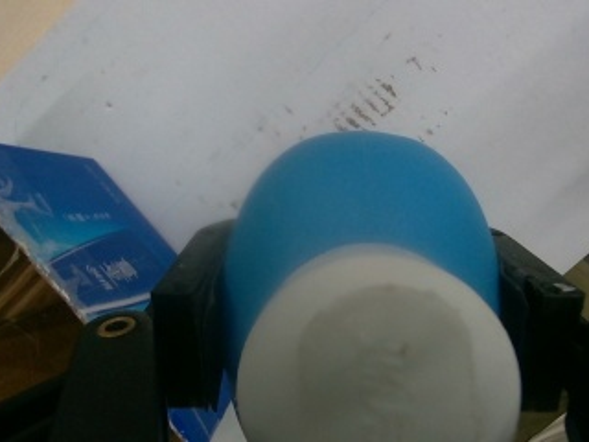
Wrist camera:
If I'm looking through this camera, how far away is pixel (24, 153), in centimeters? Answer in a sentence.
The distance from the camera to pixel (24, 153) is 30.2 centimeters.
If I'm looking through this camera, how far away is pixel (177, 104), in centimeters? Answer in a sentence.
The distance from the camera to pixel (177, 104) is 38.5 centimeters.
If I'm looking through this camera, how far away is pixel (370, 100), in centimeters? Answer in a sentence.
The distance from the camera to pixel (370, 100) is 36.9 centimeters.
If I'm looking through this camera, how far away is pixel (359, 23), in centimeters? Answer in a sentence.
The distance from the camera to pixel (359, 23) is 36.5 centimeters.
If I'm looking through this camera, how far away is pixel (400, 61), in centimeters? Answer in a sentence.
The distance from the camera to pixel (400, 61) is 36.4 centimeters.
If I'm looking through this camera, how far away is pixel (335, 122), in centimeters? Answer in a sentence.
The distance from the camera to pixel (335, 122) is 37.3 centimeters.
